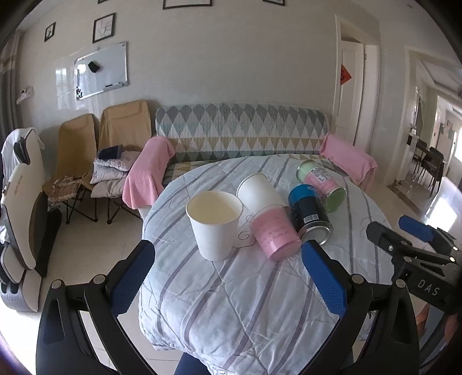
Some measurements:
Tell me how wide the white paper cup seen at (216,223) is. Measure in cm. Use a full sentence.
The span of the white paper cup seen at (216,223) from edge to edge is 5.7 centimetres.
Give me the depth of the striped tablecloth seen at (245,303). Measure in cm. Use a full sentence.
The distance from the camera to the striped tablecloth seen at (245,303) is 19.2 centimetres.
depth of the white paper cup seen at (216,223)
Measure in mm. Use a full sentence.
The white paper cup seen at (216,223) has a depth from the camera of 202 millimetres.
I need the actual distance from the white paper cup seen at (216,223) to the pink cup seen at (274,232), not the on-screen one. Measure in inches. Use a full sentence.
As the crow flies, the white paper cup seen at (216,223) to the pink cup seen at (274,232) is 3.4 inches.
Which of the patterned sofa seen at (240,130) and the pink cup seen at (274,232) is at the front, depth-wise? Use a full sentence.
Of the two, the patterned sofa seen at (240,130) and the pink cup seen at (274,232), the one nearest the camera is the pink cup.
